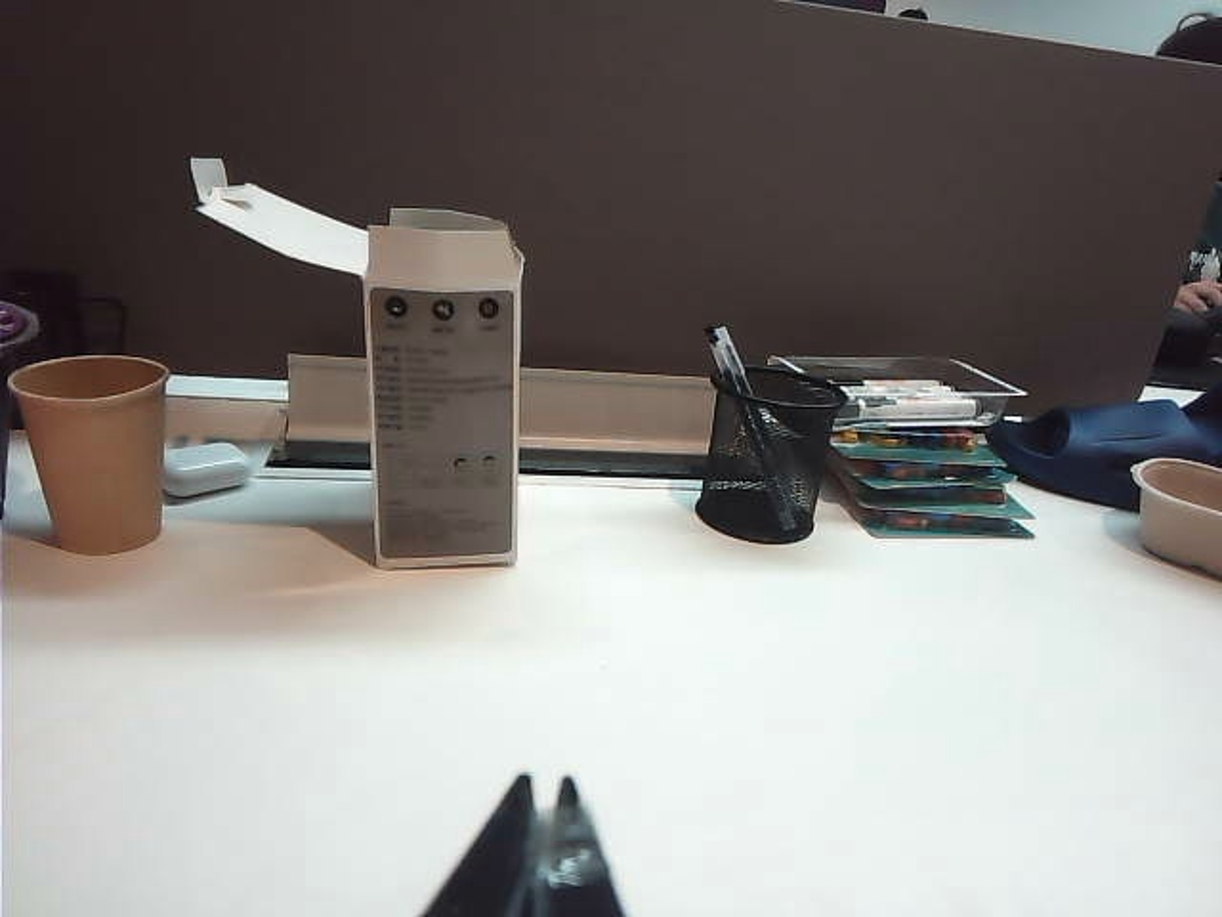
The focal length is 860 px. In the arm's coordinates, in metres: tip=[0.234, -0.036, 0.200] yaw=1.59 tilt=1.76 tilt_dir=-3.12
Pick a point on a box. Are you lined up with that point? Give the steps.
Box: at (443, 392)
Spot straight below the gripper: below the picture
Offset right in the picture ≈ -0.087 m
Offset up in the picture ≈ 0.370 m
Picture right, in the arm's axes = (cos(yaw), sin(yaw)) = (cos(1.59), sin(1.59)) = (-0.019, 1.000)
Picture up, in the arm's axes = (-sin(yaw), cos(yaw)) = (-1.000, -0.019)
Move = offset right × picture right + offset up × picture up = -0.087 × (-0.019, 1.000) + 0.370 × (-1.000, -0.019) = (-0.368, -0.094) m
Target = tip + move = (0.234, -0.036) + (-0.368, -0.094) = (-0.134, -0.130) m
Length of the move = √((-0.368)² + (-0.094)²) = 0.380 m
Lined up (within 0.02 m)? 0.380 ≥ 0.02, so no
